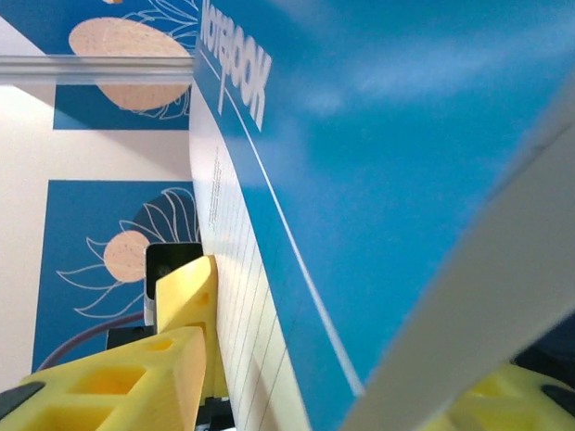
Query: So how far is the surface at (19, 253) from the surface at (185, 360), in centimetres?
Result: About 77.9 cm
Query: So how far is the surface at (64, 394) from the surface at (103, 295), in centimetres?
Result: About 71.0 cm
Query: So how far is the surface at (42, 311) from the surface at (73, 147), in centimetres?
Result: About 32.5 cm
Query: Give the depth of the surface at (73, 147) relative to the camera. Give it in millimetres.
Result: About 729 mm
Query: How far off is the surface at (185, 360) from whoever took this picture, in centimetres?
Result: About 8.0 cm
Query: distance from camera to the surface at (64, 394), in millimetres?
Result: About 61 mm
